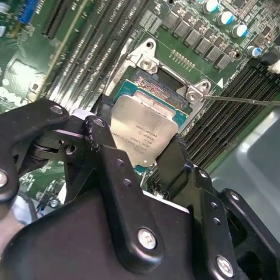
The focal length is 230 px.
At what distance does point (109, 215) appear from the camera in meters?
0.07

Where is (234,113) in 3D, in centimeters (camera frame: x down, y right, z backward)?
(-2.2, 8.1, -20.4)

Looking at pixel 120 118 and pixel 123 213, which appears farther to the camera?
pixel 120 118

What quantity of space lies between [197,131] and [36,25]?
15.6cm

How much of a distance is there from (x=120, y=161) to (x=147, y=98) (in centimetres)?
6.2

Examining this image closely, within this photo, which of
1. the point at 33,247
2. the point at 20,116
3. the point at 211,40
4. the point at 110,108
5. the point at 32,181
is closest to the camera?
the point at 33,247

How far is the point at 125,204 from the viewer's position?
71 mm

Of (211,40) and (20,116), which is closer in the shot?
(20,116)

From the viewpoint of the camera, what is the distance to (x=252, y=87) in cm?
19.5

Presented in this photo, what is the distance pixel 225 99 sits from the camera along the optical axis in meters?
0.18

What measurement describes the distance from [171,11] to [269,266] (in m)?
0.16

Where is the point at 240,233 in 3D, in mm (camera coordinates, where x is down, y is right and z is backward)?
(42, 45, -105)

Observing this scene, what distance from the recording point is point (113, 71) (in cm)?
18.3

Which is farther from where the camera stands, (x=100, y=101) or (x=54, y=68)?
(x=54, y=68)

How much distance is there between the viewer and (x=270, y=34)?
0.18 meters

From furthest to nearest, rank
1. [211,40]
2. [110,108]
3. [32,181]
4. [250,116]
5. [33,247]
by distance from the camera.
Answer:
[32,181] → [250,116] → [211,40] → [110,108] → [33,247]

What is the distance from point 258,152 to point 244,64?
7.4 cm

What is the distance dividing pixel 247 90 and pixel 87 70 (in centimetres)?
13.1

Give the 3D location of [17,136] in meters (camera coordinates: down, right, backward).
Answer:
(-0.001, -0.043, -0.077)

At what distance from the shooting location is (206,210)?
9.2 centimetres

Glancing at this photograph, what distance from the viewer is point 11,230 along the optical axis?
0.06m

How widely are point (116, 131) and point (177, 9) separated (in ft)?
0.33

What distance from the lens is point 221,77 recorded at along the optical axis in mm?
192
